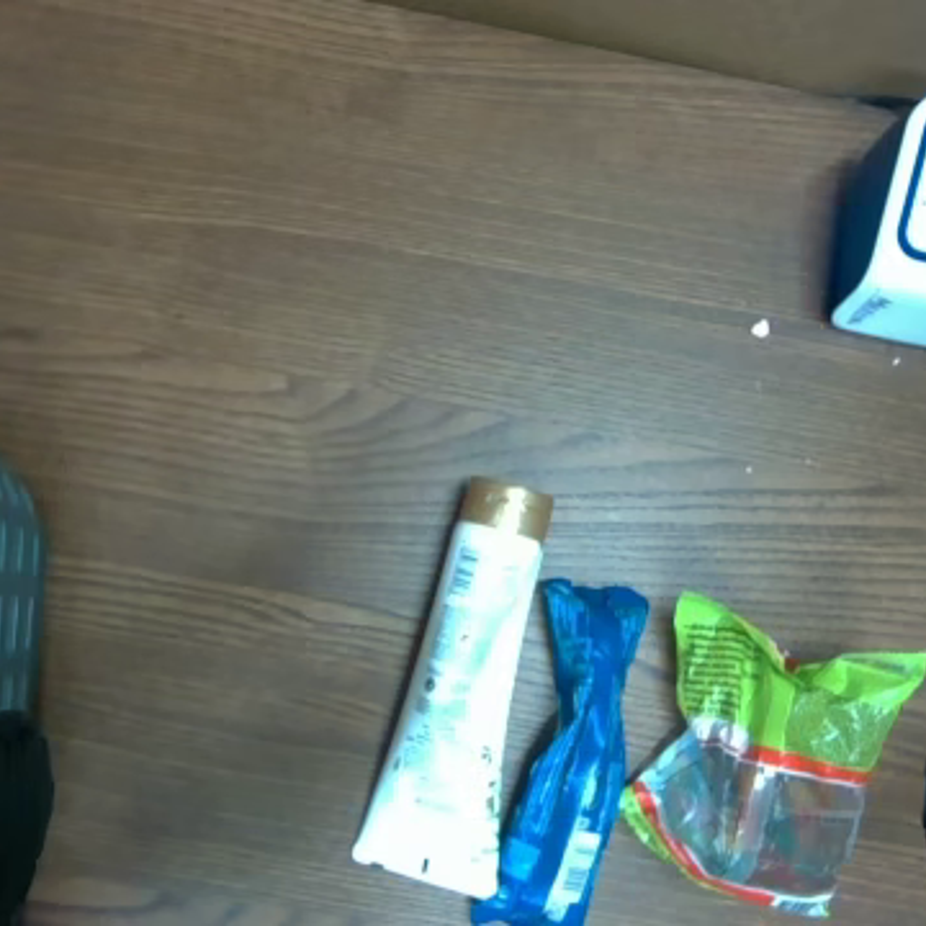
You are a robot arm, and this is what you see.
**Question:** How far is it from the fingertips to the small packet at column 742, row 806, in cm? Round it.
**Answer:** 38 cm

